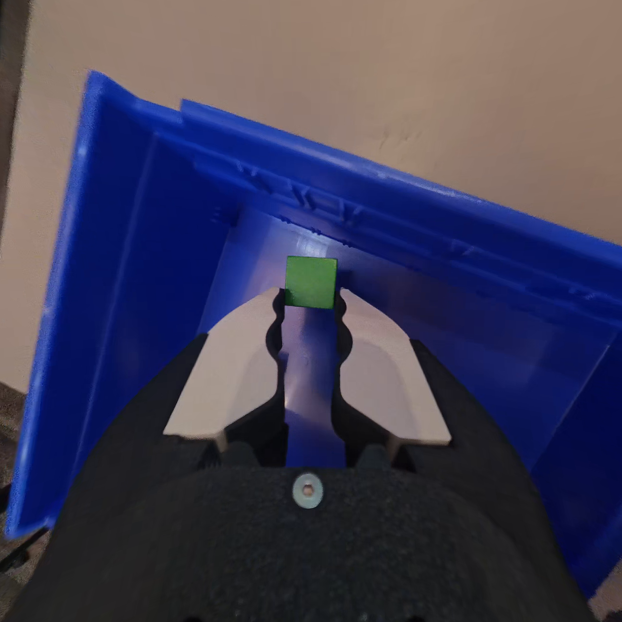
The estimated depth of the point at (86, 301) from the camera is 116 mm.
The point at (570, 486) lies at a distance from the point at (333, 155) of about 226 mm.
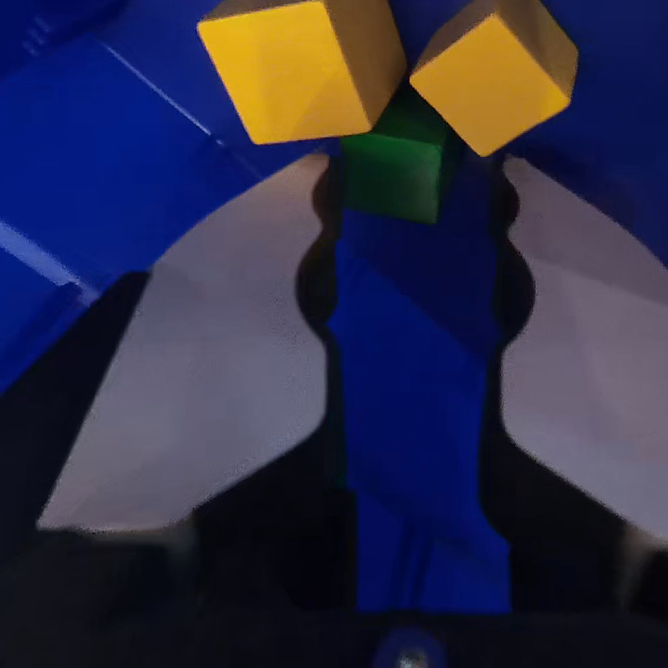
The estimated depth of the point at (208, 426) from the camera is 77 mm.
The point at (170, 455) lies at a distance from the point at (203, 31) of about 71 mm.
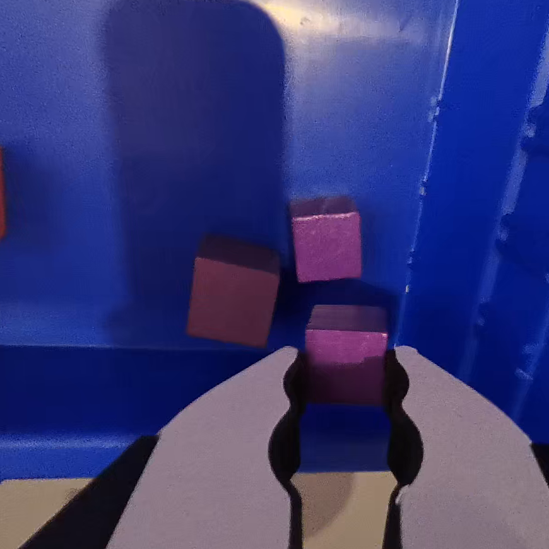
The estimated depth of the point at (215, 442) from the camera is 91 mm.
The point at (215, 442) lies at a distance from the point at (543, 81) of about 104 mm.
